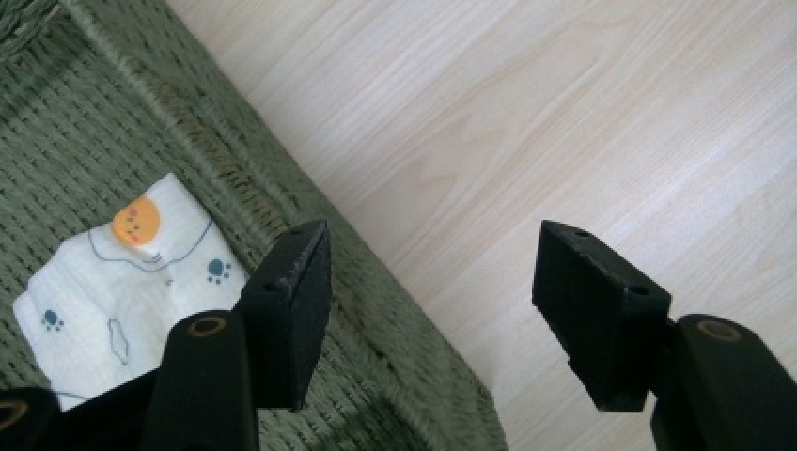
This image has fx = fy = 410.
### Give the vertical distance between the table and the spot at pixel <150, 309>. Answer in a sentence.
It's 2.6 centimetres up.

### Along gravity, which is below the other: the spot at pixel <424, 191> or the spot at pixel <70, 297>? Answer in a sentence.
It's the spot at pixel <424, 191>.

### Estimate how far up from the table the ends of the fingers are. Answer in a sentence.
I'd estimate 14.7 centimetres.

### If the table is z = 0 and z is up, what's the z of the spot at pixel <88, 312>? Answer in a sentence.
It's 2.4 centimetres up.

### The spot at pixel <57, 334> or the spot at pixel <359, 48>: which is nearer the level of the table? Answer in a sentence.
The spot at pixel <359, 48> is lower.

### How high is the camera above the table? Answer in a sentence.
It's 26.0 centimetres up.

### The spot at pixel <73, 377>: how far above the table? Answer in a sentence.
It's 2.4 centimetres up.

